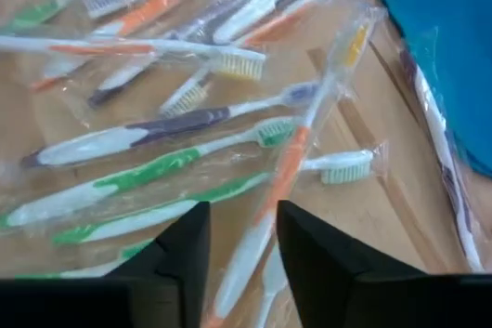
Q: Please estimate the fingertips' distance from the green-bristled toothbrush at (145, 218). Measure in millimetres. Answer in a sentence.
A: The green-bristled toothbrush at (145, 218) sits 79 millimetres from the gripper's fingertips.
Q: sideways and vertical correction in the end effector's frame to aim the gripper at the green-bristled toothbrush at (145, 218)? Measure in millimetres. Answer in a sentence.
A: In the gripper's frame, pointing the fingers straight at the green-bristled toothbrush at (145, 218) calls for a shift of 53 millimetres left and 31 millimetres down.
